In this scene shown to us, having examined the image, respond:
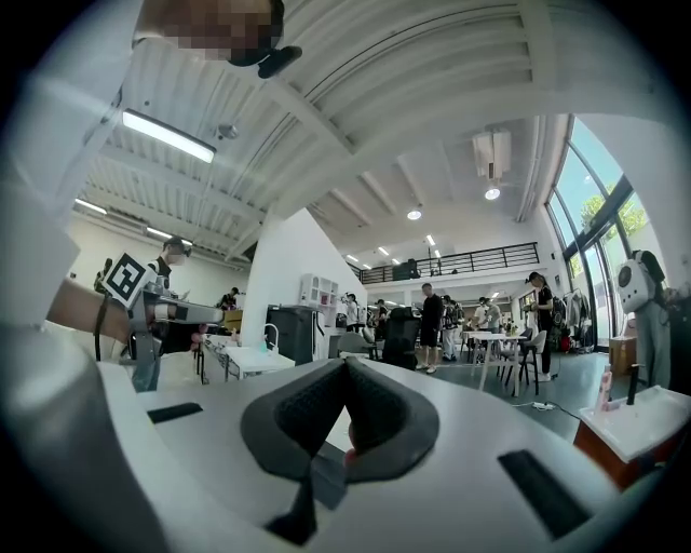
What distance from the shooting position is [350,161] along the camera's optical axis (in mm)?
1345

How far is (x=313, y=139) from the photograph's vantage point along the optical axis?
130.5cm

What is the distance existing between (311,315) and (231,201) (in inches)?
83.53

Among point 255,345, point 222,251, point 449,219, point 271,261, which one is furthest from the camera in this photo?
point 449,219

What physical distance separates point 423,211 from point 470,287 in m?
3.722

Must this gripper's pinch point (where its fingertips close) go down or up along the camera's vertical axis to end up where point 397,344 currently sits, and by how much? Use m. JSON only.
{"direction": "down", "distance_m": 0.765}

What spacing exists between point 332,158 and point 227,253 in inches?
160.01

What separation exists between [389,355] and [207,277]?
15.581 feet

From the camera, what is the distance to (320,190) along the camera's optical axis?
1710 mm

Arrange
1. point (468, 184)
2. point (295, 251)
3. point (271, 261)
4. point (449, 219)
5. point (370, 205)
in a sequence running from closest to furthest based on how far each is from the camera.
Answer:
1. point (271, 261)
2. point (295, 251)
3. point (468, 184)
4. point (449, 219)
5. point (370, 205)

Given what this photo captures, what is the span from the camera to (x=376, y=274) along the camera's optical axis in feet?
24.896

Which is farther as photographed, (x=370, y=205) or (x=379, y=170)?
(x=370, y=205)

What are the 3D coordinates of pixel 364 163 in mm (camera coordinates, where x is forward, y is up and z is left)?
(1335, 1075, -161)

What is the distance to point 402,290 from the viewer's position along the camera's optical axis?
6392mm

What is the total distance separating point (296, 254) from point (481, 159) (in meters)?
5.362

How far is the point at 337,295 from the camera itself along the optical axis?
13.335 feet

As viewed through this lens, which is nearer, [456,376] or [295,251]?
[456,376]

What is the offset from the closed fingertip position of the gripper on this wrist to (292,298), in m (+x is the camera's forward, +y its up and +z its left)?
(3.051, -0.348, 1.095)

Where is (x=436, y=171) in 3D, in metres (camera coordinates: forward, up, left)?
(4.629, 3.722, -3.098)

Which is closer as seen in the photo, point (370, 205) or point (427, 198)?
point (427, 198)

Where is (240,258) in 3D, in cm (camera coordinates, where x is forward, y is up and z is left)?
(394.7, 54.3, 289.7)

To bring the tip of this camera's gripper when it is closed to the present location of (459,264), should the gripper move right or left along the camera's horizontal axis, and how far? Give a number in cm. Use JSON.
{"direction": "right", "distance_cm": 431.6}

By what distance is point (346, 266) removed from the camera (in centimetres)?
474.8

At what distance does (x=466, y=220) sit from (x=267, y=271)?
23.002ft

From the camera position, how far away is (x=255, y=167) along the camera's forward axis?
1606mm

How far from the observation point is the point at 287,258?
3.163m

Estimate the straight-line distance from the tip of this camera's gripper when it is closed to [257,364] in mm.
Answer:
1407
